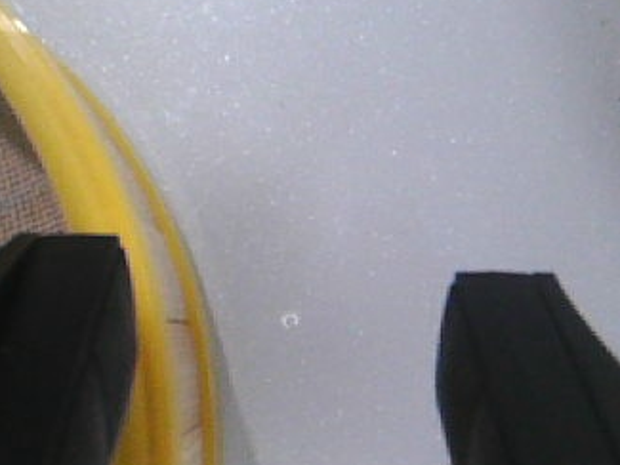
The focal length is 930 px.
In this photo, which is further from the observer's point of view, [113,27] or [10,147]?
[113,27]

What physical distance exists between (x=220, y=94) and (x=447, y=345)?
0.339ft

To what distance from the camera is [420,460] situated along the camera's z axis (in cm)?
19.2

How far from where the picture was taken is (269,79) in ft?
0.658

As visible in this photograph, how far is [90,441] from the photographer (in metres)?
0.094

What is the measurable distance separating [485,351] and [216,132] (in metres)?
0.112

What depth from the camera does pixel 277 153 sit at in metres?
0.199

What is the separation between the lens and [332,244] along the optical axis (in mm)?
197

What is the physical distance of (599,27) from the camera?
20.0cm

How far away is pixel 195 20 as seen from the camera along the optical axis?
202 mm

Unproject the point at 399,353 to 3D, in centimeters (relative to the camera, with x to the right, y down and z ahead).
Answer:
(1.8, 2.4, 19.4)

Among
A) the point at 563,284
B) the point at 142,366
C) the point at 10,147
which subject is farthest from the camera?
the point at 563,284

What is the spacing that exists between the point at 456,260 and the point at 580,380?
0.102m

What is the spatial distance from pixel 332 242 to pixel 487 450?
0.106m

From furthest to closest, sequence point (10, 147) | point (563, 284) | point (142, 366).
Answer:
1. point (563, 284)
2. point (10, 147)
3. point (142, 366)

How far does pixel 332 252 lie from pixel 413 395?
0.032 meters

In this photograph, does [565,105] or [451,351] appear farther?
[565,105]

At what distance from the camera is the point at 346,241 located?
0.197 metres

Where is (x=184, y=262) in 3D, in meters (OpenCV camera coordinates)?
(-0.026, 0.006, 0.194)

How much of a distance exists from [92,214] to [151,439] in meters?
0.032

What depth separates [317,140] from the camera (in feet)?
0.653

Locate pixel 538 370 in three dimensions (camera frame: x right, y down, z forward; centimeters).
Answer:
(2.3, 1.3, 9.6)

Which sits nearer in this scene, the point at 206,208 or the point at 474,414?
the point at 474,414
